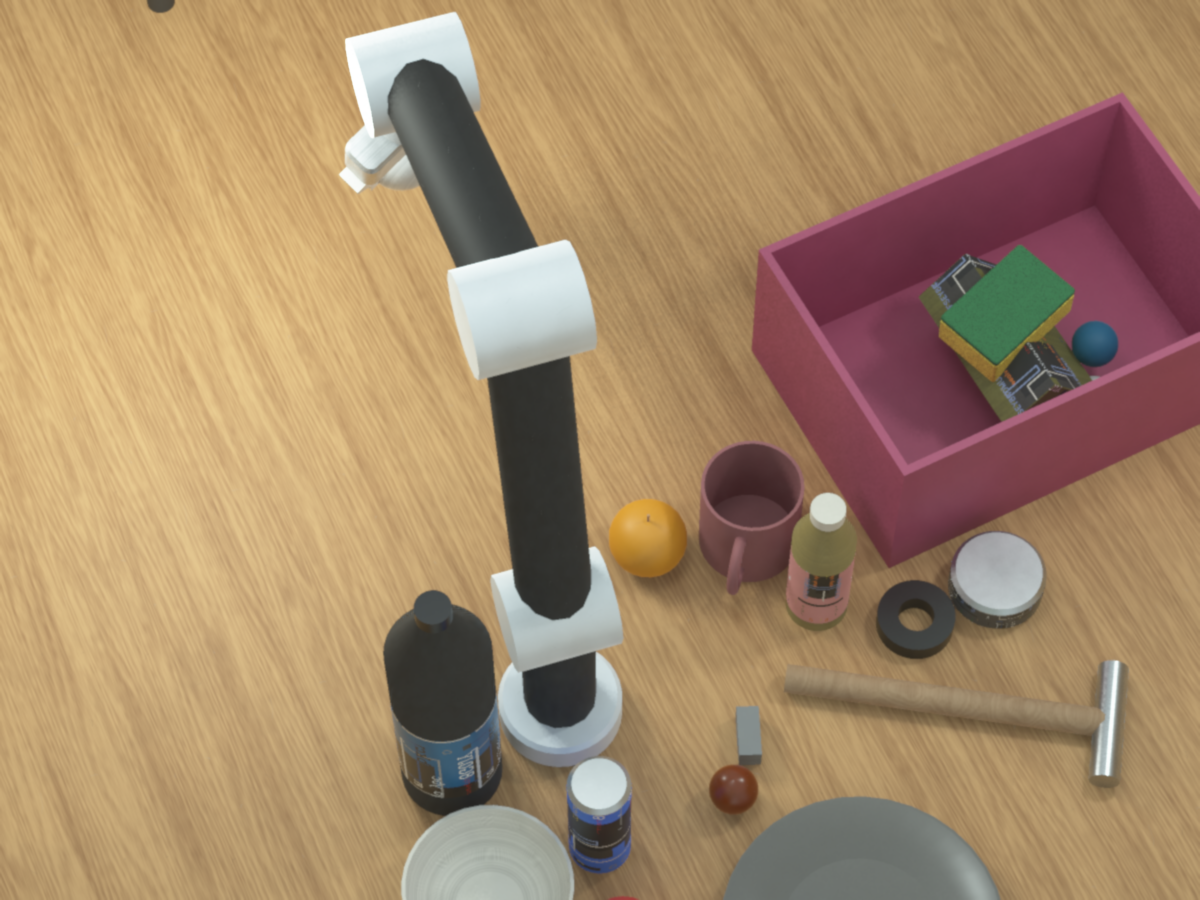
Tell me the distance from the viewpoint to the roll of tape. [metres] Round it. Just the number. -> 2.6
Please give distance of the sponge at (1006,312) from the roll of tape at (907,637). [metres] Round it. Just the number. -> 0.3
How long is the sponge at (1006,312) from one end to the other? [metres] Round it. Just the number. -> 0.1
